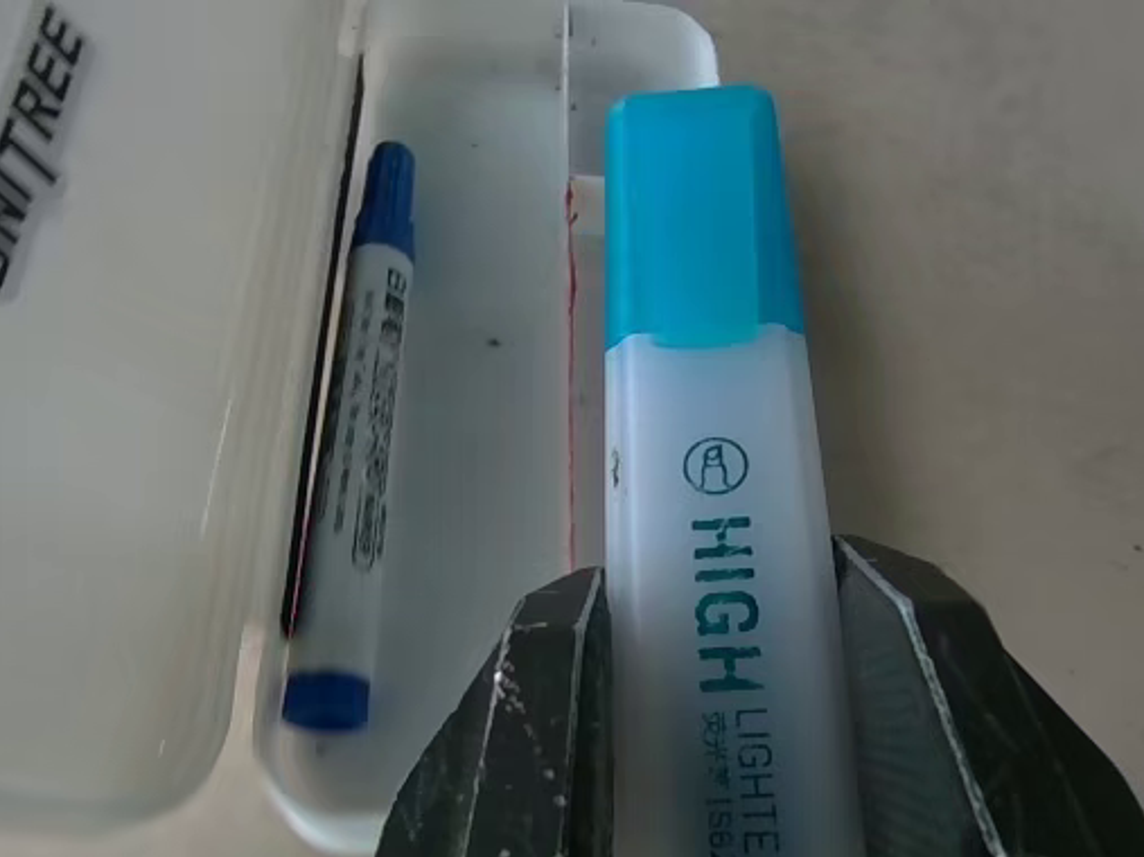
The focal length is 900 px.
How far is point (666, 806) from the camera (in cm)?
8.6
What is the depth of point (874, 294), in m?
0.214
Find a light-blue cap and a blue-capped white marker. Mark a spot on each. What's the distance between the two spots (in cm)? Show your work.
Light-blue cap: pixel (698, 219), depth ≈ 11.5 cm
Blue-capped white marker: pixel (332, 648), depth ≈ 14.4 cm
Difference in the image plane ≈ 8.2 cm
Depth difference = 14.4 - 11.5 = 2.9 cm
Total distance = √(difference in the image plane² + depth difference²) = √(8.2² + 2.9²) = 8.7 cm
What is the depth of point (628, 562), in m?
0.098
